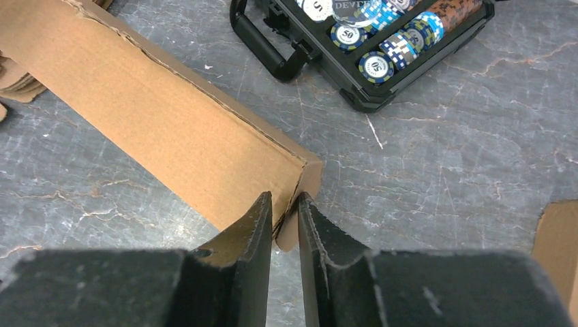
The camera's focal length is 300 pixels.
| more distant: the surface at (215,148) or the surface at (456,229) | The surface at (456,229). |
| more distant: the surface at (528,244) or the surface at (26,39) | The surface at (528,244). |
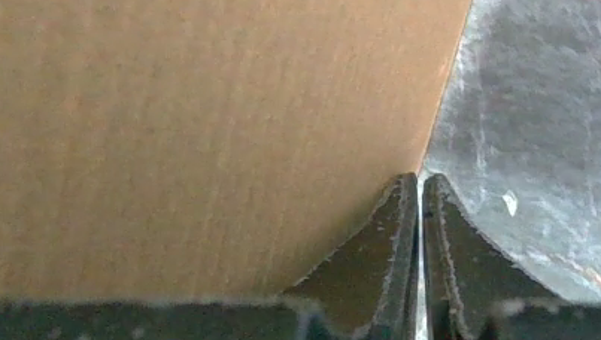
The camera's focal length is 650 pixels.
| more distant: the surface at (442,248) or the surface at (576,291) | The surface at (576,291). |
| more distant: the surface at (530,269) or the surface at (398,321) | The surface at (530,269). |
